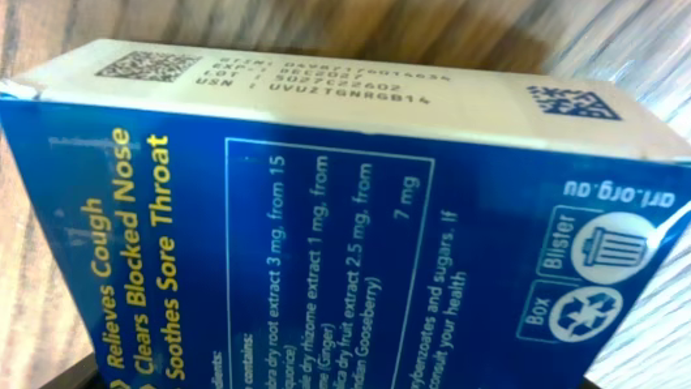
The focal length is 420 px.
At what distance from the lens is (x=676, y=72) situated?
0.07 metres

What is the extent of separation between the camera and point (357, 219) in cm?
5.1

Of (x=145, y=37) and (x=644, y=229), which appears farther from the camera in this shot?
(x=145, y=37)

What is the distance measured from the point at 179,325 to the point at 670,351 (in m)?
0.12

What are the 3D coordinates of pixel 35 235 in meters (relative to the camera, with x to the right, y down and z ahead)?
(-0.076, 0.010, 0.098)

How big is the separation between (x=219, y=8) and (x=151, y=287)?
4.7 centimetres

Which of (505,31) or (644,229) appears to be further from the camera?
(505,31)

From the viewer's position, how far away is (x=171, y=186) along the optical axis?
0.05 meters

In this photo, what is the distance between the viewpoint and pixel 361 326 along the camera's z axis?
0.194 feet

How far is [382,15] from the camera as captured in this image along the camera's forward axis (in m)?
0.07

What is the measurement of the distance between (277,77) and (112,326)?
44 mm

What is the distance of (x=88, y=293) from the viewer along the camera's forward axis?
5.8 cm

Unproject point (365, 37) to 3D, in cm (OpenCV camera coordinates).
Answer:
(0.3, -2.7, 7.2)

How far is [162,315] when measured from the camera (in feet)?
0.20

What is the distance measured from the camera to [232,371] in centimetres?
6.4

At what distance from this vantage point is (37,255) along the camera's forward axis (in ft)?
0.33

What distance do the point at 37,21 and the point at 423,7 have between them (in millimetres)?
69

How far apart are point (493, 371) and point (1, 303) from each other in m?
0.13

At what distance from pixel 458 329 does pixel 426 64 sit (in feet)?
0.14

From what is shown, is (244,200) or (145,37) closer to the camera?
(244,200)

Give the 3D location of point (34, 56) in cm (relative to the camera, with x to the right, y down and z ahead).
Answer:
(-5.9, -2.6, 7.6)
